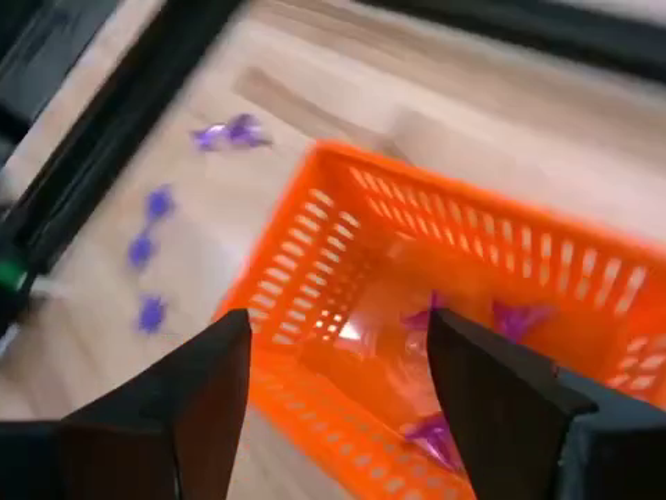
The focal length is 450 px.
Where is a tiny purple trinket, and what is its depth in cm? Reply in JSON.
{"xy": [150, 321], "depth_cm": 29.9}
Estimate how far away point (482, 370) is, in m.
0.080
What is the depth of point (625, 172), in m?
0.190
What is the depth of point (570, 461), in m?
0.058
